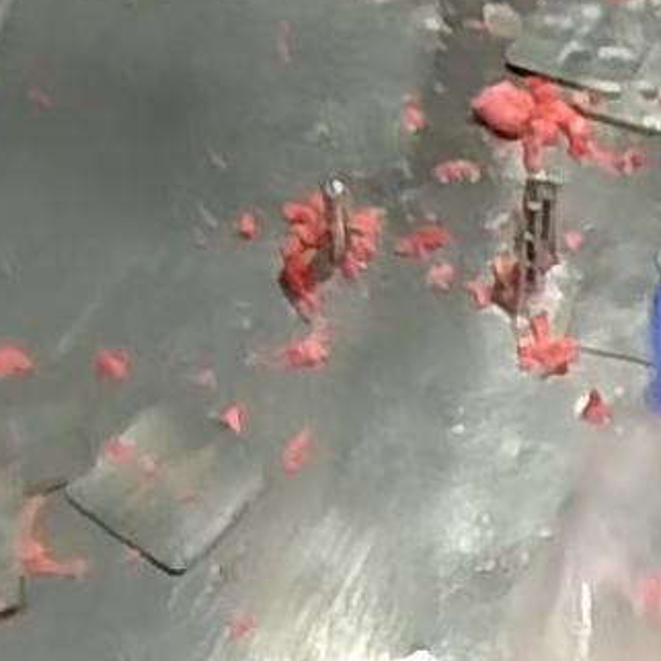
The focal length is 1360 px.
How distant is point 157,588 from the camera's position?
26.54 inches

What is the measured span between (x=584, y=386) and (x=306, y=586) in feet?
0.617

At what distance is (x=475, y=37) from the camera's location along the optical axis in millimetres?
911

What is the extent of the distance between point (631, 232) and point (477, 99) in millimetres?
134

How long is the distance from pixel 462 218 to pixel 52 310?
0.244 m

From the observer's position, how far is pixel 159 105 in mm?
897

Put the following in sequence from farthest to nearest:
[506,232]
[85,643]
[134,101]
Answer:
[134,101] → [506,232] → [85,643]

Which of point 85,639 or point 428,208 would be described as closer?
point 85,639

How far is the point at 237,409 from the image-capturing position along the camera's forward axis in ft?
2.433

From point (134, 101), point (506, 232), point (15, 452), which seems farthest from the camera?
point (134, 101)

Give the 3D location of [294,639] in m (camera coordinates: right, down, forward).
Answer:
(-0.018, 0.148, 0.643)

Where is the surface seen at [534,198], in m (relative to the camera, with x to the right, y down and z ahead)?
(0.110, -0.071, 0.735)

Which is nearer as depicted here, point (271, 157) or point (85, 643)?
point (85, 643)

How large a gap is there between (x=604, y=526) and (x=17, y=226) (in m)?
0.420

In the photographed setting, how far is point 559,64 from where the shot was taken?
0.884 m

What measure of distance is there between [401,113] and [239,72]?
0.114 m

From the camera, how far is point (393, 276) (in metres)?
0.787

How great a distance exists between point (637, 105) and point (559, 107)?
0.050 metres

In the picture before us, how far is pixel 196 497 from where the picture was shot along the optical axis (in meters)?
0.709

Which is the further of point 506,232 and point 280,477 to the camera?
point 506,232

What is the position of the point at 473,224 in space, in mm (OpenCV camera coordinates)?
(85, -62, 811)

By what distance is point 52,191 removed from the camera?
2.789 ft

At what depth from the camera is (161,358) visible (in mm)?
765
